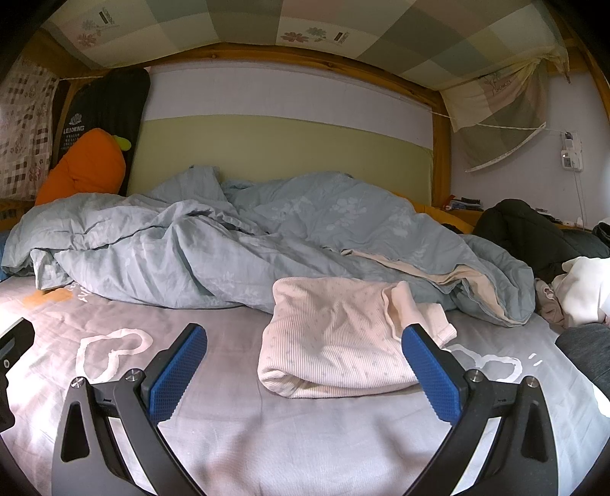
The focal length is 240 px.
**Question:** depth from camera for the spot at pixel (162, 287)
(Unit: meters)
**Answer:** 0.367

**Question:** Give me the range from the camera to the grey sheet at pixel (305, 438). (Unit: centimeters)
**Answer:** 15.5

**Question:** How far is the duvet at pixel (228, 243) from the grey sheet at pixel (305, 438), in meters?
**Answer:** 0.321

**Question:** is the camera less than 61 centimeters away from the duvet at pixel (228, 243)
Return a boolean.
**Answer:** True

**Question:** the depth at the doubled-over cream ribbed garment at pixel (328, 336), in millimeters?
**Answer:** 251

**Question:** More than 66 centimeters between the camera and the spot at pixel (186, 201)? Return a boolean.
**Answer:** False

